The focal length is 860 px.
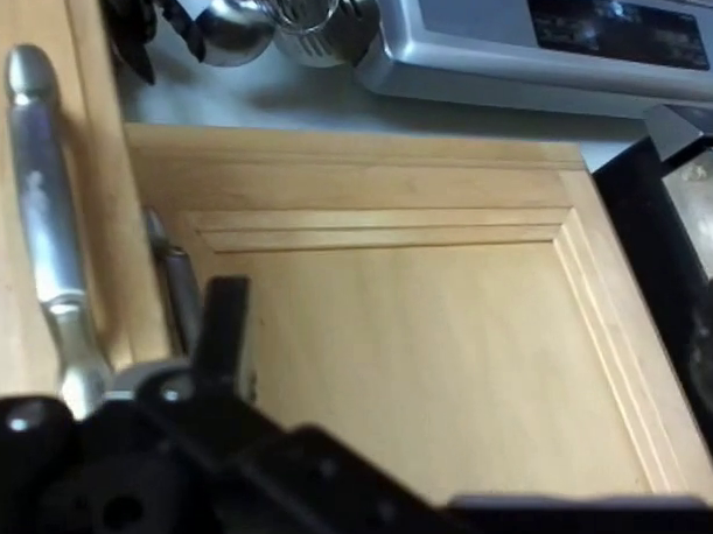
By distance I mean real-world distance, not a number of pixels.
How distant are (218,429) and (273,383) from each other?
303mm

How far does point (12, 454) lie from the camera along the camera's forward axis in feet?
0.327

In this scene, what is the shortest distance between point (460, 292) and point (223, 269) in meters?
0.148

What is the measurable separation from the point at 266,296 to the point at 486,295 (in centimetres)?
14.5

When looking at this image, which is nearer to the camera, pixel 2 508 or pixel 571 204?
pixel 2 508

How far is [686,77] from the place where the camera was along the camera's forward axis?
116.6cm

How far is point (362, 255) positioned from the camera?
0.464m

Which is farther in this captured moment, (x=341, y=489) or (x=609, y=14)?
(x=609, y=14)

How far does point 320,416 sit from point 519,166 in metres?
0.233

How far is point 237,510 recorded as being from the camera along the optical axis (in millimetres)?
94

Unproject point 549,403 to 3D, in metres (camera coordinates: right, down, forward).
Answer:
(0.109, 0.078, 0.495)

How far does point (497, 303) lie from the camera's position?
0.506 metres

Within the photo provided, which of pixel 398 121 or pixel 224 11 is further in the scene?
pixel 398 121

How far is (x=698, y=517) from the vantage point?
97 millimetres

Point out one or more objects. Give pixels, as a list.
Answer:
- silver bar handle (47,183)

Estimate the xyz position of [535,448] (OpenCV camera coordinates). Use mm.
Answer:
(97, 99, 476)

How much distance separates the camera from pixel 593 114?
112.0 centimetres

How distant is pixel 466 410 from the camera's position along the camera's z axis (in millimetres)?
462
